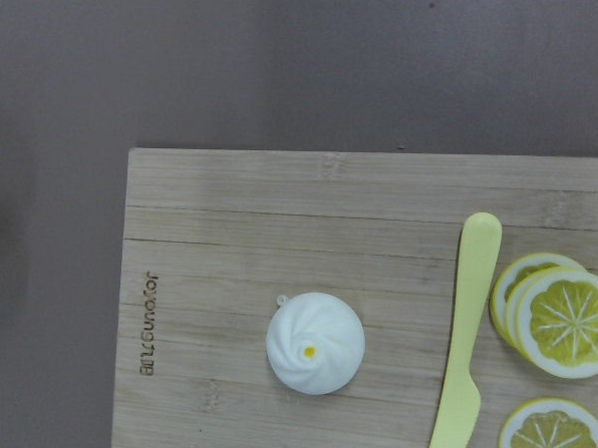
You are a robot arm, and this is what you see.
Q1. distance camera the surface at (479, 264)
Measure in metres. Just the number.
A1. 0.271

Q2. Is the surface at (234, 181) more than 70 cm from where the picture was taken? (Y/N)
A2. N.

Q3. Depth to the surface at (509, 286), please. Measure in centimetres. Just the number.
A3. 26.6

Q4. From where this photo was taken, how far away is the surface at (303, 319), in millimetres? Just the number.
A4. 265

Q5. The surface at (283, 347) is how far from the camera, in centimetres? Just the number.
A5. 26.6

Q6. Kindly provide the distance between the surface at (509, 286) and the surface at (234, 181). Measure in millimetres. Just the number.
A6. 181

